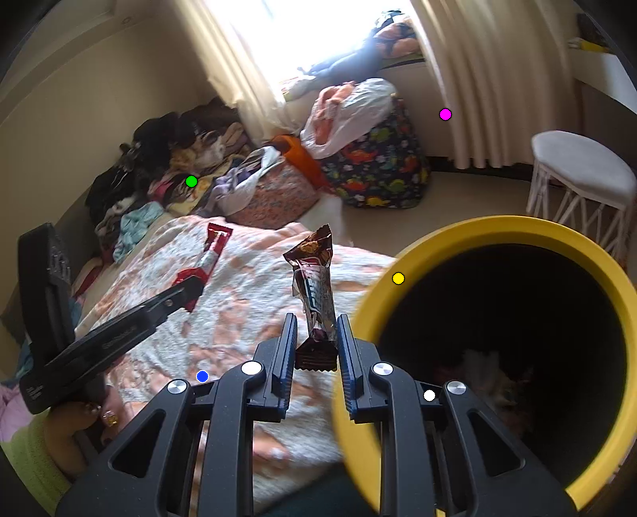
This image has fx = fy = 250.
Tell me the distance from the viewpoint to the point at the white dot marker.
about 2.8 inches
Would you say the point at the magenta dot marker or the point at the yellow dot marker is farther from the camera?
the point at the magenta dot marker
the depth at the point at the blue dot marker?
about 8.8 inches
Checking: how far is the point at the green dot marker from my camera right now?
about 55.8 inches
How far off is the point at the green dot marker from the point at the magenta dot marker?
about 60.8 inches
